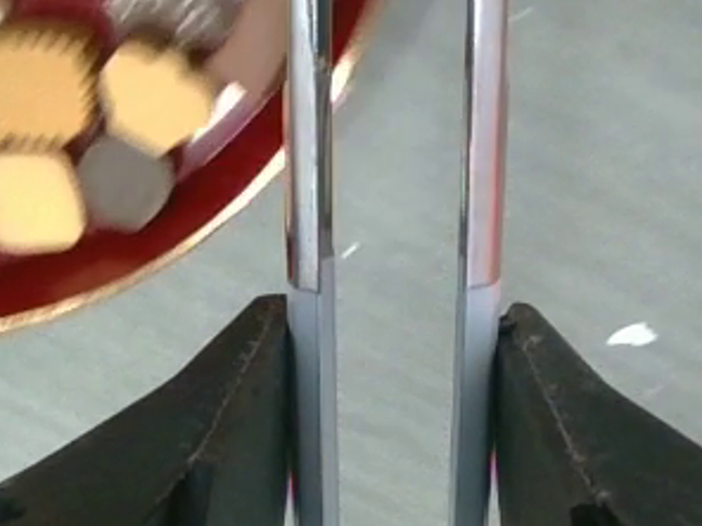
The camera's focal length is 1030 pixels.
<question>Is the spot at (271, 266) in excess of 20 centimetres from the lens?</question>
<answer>yes</answer>
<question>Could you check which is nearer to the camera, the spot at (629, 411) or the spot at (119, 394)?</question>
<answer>spot at (629, 411)</answer>
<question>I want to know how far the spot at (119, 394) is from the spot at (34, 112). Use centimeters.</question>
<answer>9.8</answer>
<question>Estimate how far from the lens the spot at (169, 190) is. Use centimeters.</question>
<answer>26.2</answer>
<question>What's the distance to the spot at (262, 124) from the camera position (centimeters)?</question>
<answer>25.0</answer>
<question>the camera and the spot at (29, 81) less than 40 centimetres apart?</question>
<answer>yes</answer>
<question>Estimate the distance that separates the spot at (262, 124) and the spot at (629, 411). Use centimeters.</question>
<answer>16.6</answer>
